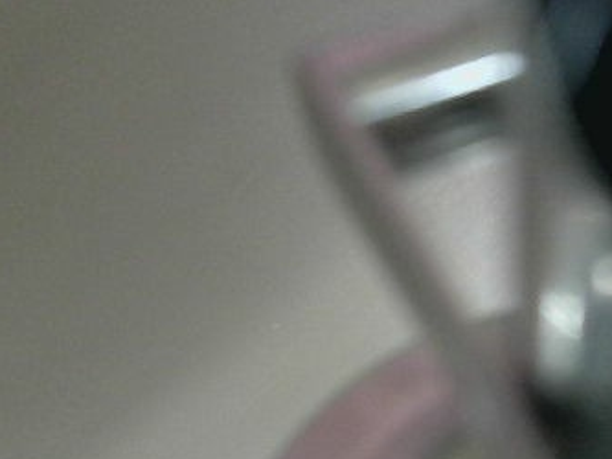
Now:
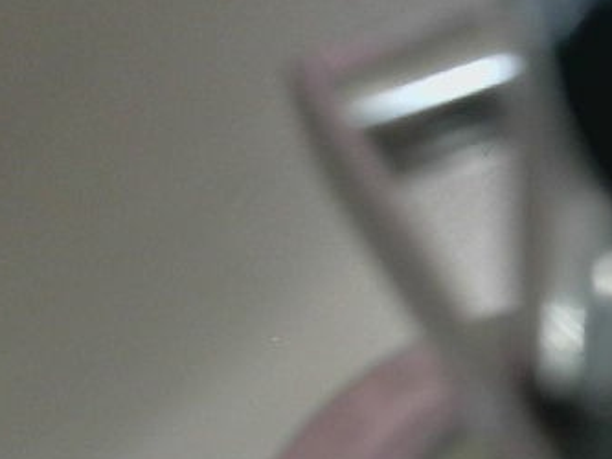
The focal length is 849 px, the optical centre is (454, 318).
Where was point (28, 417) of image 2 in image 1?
[24, 402]
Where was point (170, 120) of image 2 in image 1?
[174, 101]
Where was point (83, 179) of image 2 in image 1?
[85, 160]
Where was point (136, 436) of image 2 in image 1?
[134, 421]
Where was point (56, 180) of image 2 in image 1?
[56, 162]
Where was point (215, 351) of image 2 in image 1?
[216, 337]
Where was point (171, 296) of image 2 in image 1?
[172, 281]
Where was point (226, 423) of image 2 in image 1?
[225, 409]
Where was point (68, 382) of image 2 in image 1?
[66, 367]
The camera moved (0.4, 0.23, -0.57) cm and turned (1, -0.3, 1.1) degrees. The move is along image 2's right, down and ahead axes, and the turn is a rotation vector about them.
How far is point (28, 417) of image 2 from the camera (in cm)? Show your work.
Same point in image 1: (24, 402)
Lens distortion: small
With the camera's turn undone = (24, 402) rotated by (-1, 0.3, -1.1) degrees = (31, 425)
Shift in y = 425 - 417 = 8 px, too small to triangulate
Depth ≈ 33.4 cm
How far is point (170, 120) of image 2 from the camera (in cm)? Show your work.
Same point in image 1: (174, 101)
Lens distortion: small
With the camera's turn undone = (174, 101) rotated by (-1, 0.3, -1.1) degrees = (176, 122)
Shift in x = 176 - 170 = 6 px, too small to triangulate
Depth ≈ 26.8 cm
